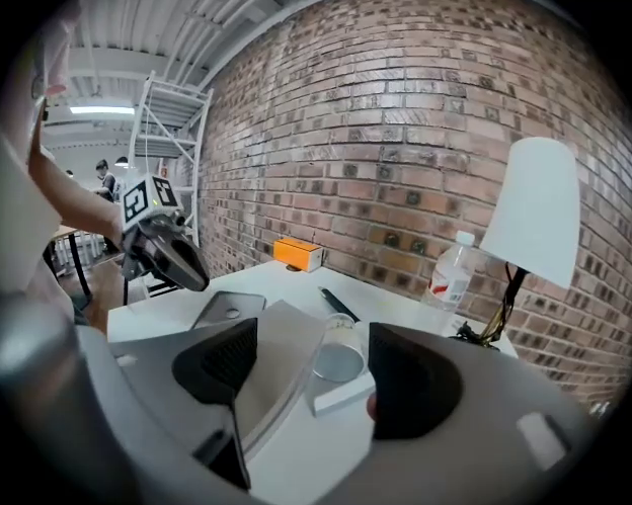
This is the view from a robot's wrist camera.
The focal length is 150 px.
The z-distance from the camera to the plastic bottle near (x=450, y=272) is 0.211 m.
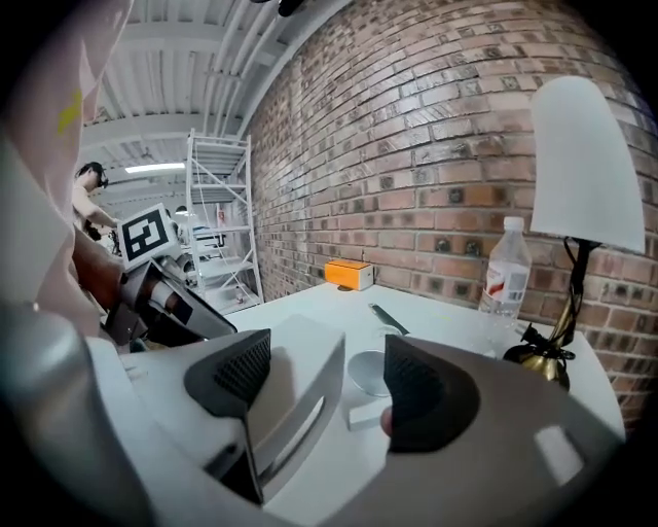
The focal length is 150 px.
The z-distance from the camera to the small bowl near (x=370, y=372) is 0.162 m.
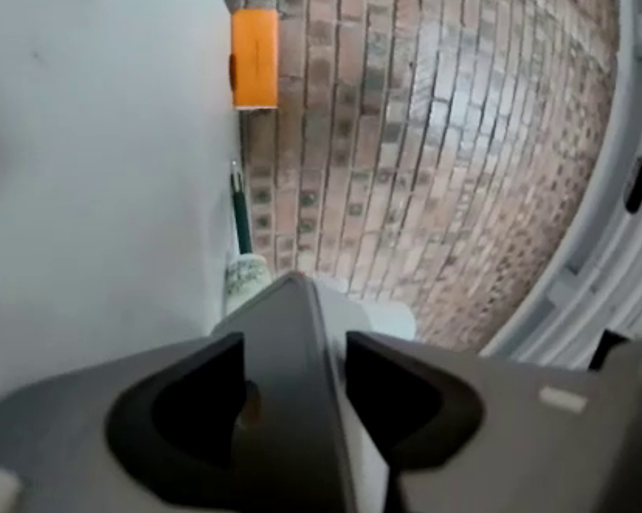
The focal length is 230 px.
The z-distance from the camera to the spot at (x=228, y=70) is 0.254 m.
